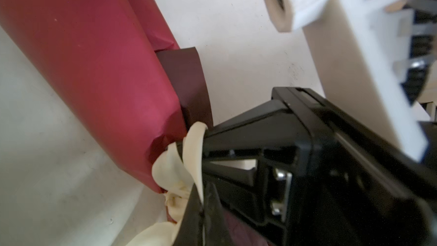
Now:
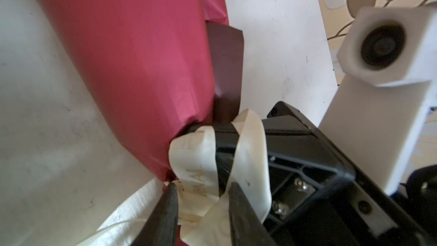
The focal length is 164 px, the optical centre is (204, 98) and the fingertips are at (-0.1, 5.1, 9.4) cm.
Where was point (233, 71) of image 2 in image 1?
[193, 81]
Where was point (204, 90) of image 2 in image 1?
[166, 105]
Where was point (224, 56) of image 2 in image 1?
[181, 73]
